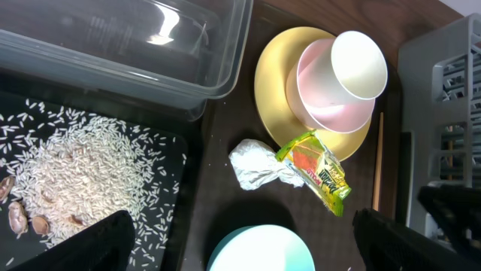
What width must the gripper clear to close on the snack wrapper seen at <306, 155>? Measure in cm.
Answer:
Just about 4.7 cm.
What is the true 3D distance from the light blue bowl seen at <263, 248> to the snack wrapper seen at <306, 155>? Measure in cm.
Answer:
Around 11.5 cm, point to point.
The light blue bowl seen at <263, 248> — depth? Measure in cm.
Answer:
Close to 27.4 cm.
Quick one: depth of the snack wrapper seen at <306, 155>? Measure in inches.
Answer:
It's 11.0 in away.
